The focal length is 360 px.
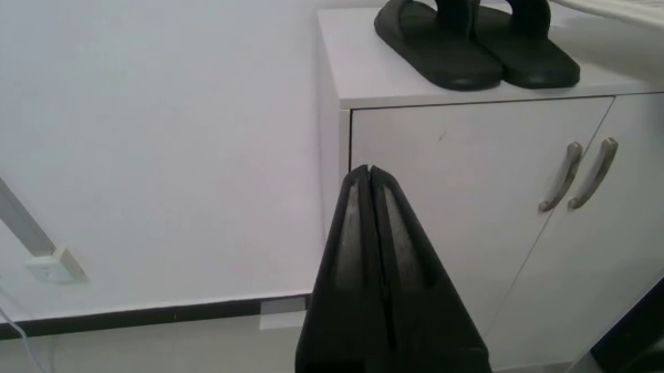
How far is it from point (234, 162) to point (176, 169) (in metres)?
0.12

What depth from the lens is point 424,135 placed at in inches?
13.94

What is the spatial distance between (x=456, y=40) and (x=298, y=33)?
0.29 meters

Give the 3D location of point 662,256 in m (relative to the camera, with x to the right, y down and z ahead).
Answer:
(0.541, 0.114, 0.570)

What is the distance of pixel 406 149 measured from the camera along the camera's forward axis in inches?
14.27

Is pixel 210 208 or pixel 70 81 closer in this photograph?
pixel 70 81

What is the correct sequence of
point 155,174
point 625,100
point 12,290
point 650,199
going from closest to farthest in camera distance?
point 625,100
point 650,199
point 155,174
point 12,290

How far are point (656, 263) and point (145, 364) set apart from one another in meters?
1.15

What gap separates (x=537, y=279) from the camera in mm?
568

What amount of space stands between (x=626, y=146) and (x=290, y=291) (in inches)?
32.77

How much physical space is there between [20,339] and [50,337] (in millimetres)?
75

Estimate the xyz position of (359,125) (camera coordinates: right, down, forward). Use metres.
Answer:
(0.024, -0.056, 0.335)

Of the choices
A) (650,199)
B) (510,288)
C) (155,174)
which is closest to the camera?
(650,199)

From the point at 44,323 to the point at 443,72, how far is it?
116.7cm

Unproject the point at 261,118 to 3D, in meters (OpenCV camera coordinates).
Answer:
(-0.131, -0.124, 0.667)

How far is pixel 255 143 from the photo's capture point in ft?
2.29

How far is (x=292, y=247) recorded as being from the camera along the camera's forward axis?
89.1 centimetres

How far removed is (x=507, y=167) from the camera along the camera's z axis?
0.40 meters

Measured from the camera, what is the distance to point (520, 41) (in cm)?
39.2

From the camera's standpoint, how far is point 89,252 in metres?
0.82

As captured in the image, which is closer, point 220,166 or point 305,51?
point 305,51

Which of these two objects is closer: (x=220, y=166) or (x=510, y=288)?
(x=510, y=288)

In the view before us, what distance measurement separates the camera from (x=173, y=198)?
0.76 meters
